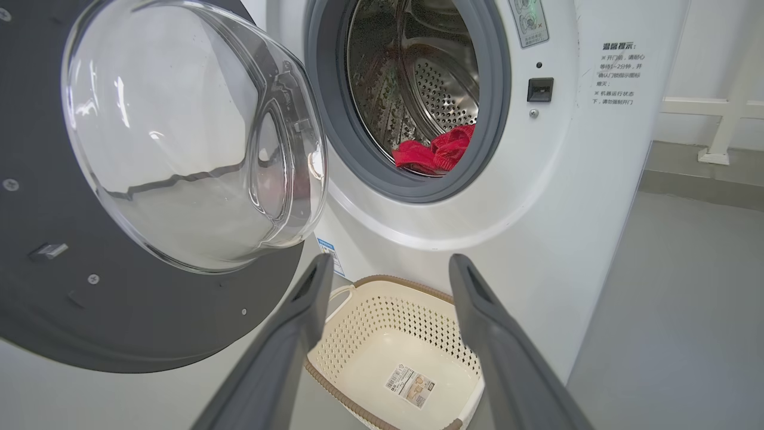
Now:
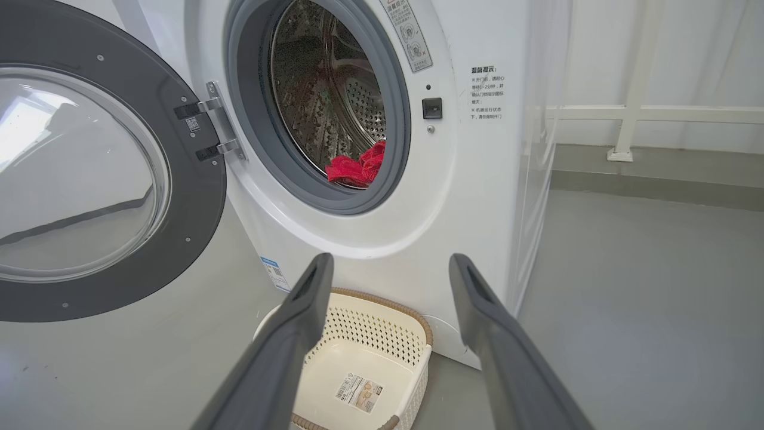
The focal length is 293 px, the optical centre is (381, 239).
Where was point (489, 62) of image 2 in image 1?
[627, 38]
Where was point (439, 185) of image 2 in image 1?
[533, 177]
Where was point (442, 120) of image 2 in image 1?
[550, 103]
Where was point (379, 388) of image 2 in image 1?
[431, 384]
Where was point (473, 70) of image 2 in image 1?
[604, 47]
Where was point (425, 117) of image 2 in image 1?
[529, 99]
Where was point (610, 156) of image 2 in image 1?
[701, 157]
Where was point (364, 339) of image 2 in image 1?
[417, 331]
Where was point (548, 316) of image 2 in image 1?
[621, 330]
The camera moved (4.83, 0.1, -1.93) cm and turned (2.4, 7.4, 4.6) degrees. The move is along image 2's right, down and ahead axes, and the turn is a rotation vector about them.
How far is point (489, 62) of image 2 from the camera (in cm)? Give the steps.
Same point in image 1: (627, 38)
Lens distortion: too large to triangulate
Depth by eye ≈ 25.4 cm
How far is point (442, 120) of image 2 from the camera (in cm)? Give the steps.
Same point in image 1: (550, 103)
Lens distortion: small
With the camera's turn undone = (550, 103) rotated by (-2.4, -7.4, -4.6) degrees = (491, 115)
Shift in x = 491 - 442 = 49 px
Pixels from centre = 491 - 381 = 110 px
Depth = (focal length * move right - pixels from centre * move ahead) / shift = (293 * 4.83 - 110 * (-1.93)) / 49 = (1415.19 - (-212.3)) / 49 = 1627.49 / 49 = 33.2 cm
